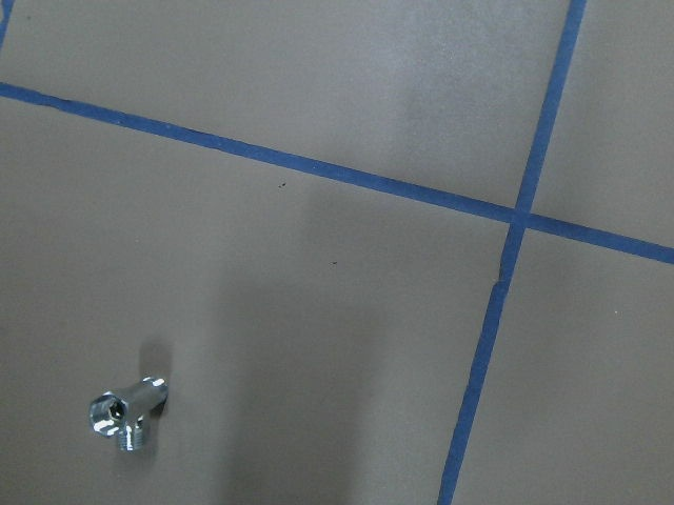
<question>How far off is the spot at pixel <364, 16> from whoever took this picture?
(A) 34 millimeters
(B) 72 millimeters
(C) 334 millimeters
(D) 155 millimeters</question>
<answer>C</answer>
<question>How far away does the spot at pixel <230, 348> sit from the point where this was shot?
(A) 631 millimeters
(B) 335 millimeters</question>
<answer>B</answer>
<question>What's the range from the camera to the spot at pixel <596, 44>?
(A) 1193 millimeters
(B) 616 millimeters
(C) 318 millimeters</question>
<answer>C</answer>
